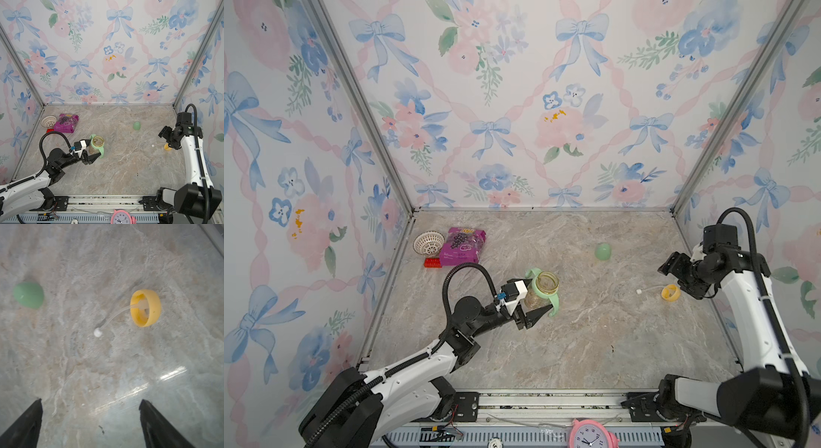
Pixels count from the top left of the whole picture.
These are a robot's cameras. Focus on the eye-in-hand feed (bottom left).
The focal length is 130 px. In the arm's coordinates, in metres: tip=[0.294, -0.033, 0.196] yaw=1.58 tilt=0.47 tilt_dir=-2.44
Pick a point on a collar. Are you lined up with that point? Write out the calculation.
Collar: at (145, 307)
Spot straight below the gripper: (122, 351)
Gap right in the picture ≈ 0.042 m
Gap up in the picture ≈ 0.086 m
Picture right, in the arm's axes = (cos(yaw), sin(yaw)) = (cos(1.58), sin(1.58)) = (-0.009, 1.000)
Picture up, in the arm's axes = (-sin(yaw), cos(yaw)) = (-1.000, -0.009)
Move = gap right * picture right + gap up * picture up = 0.042 * (-0.009, 1.000) + 0.086 * (-1.000, -0.009) = (-0.086, 0.041) m
Target = tip + move = (0.294, -0.033) + (-0.086, 0.041) = (0.208, 0.008) m
Length of the move = sqrt((-0.086)^2 + 0.041^2) = 0.095 m
Lined up (within 0.02 m)? 0.095 >= 0.02, so no
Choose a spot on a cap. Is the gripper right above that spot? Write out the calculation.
Cap: at (28, 296)
Spot straight below the gripper: (122, 351)
Gap right in the picture ≈ -0.212 m
Gap up in the picture ≈ 0.115 m
Picture right, in the arm's axes = (cos(yaw), sin(yaw)) = (cos(1.58), sin(1.58)) = (-0.009, 1.000)
Picture up, in the arm's axes = (-sin(yaw), cos(yaw)) = (-1.000, -0.009)
Move = gap right * picture right + gap up * picture up = -0.212 * (-0.009, 1.000) + 0.115 * (-1.000, -0.009) = (-0.113, -0.213) m
Target = tip + move = (0.294, -0.033) + (-0.113, -0.213) = (0.181, -0.246) m
Length of the move = sqrt((-0.113)^2 + (-0.213)^2) = 0.241 m
Lined up (within 0.02 m)? 0.241 >= 0.02, so no
